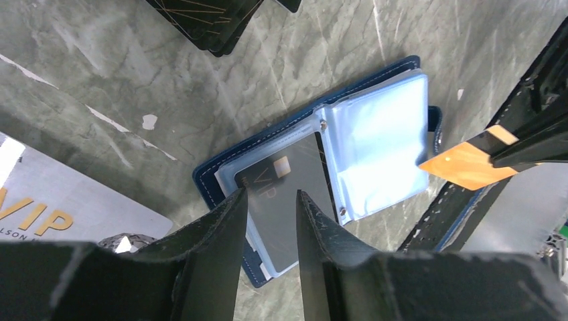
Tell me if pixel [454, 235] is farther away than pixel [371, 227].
Yes.
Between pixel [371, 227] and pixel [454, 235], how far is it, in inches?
6.0 in.
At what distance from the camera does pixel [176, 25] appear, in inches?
4.6 in.
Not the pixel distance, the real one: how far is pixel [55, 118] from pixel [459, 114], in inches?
11.3 in.
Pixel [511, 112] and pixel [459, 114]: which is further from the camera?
Pixel [511, 112].
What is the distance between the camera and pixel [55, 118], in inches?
4.3 in.
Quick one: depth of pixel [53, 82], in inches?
4.2 in.
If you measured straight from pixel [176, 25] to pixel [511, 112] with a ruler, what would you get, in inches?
13.6 in.
